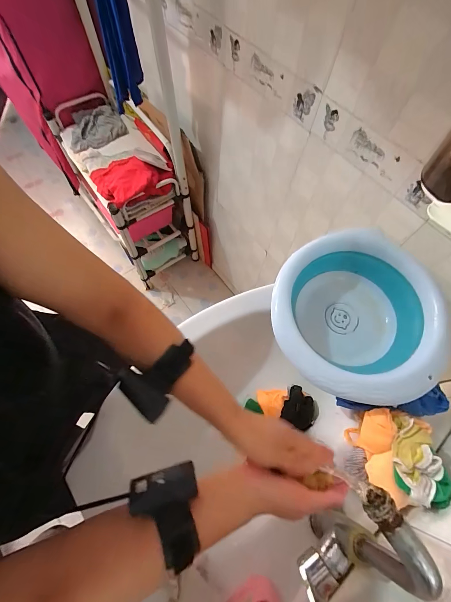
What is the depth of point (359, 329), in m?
0.452
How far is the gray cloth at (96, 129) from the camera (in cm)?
110.5
